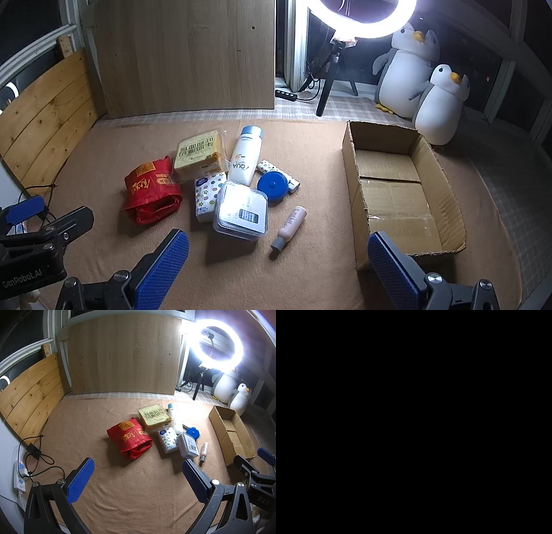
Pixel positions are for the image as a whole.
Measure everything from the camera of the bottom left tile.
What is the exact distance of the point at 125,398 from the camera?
47.2cm

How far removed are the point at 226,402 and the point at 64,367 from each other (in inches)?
40.64

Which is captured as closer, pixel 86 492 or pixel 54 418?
pixel 86 492

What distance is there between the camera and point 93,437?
1.086 ft

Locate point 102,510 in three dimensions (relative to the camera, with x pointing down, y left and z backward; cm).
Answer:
(20.1, 8.7, -19.1)

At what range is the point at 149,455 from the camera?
0.978ft

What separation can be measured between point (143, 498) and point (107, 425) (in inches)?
10.40

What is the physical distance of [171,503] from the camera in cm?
20.7

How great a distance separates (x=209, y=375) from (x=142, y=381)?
46.5 cm

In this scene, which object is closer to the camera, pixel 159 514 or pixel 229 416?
pixel 159 514

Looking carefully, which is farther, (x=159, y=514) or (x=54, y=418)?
(x=54, y=418)

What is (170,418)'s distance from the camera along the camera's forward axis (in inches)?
12.45

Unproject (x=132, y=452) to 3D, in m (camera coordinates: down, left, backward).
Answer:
(0.064, 0.015, -0.268)

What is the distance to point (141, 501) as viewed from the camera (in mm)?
213

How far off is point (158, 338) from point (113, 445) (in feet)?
1.555

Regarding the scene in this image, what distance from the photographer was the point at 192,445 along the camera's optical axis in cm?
27.7

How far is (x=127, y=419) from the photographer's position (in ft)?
1.267
